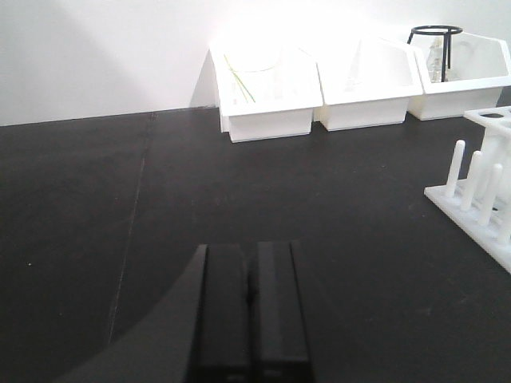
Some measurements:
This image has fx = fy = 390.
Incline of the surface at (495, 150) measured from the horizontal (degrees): 84
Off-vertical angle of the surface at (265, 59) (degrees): 5
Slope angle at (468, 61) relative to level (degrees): 83
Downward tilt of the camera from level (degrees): 31
